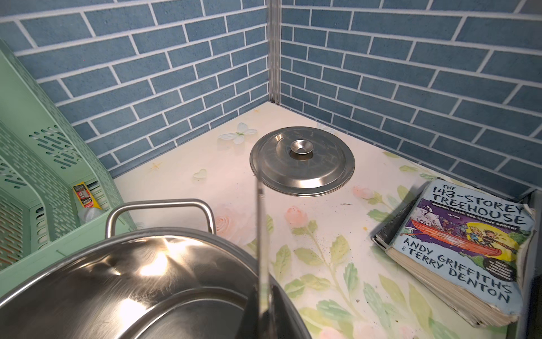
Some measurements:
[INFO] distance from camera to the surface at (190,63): 502 millimeters
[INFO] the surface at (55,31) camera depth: 331 millimeters
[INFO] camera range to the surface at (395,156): 474 millimeters
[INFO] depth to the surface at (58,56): 346 millimeters
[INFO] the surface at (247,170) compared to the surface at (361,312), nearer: the surface at (361,312)
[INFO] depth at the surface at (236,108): 665 millimeters
